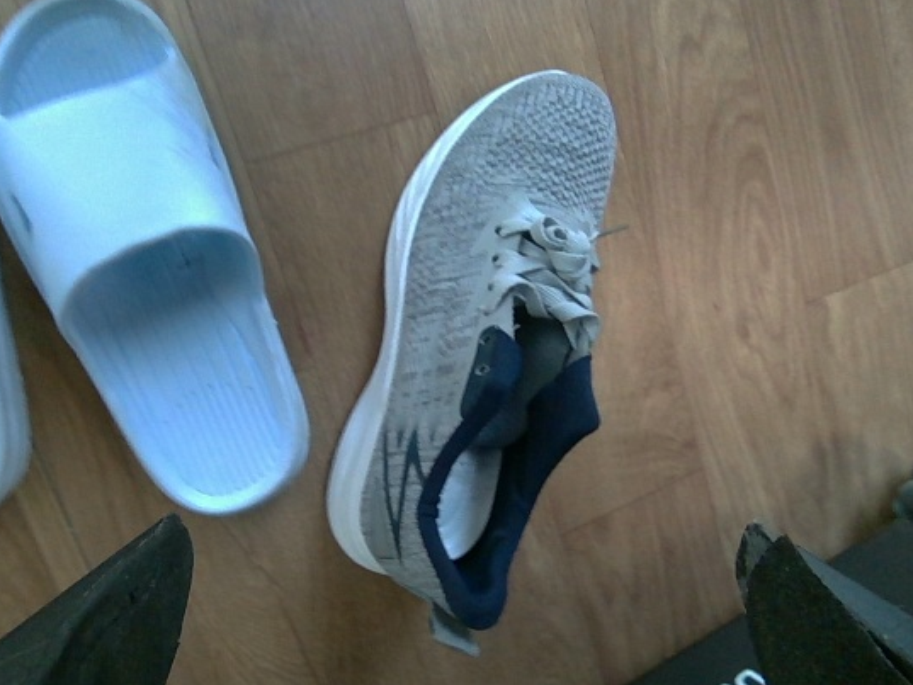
**Question:** Pulling a string tight with the sneaker as the anchor and the pale blue-white rubber slide sandal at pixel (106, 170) as the far end, which way does it stretch in the image, left or right?
**Answer:** left

**Question:** Is it wrong to say the pale blue-white rubber slide sandal isn't to the left of the sneaker?
**Answer:** yes

